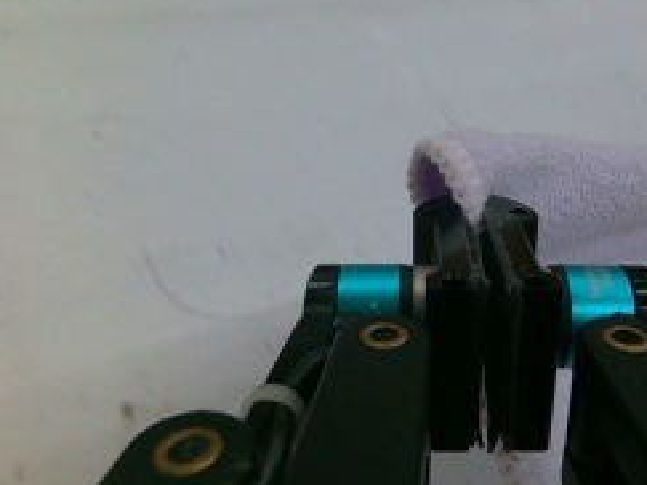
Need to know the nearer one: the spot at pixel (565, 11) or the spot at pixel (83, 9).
the spot at pixel (83, 9)
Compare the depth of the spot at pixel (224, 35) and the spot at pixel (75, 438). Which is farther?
the spot at pixel (224, 35)
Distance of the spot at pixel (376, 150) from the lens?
249mm
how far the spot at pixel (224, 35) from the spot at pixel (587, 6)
250mm
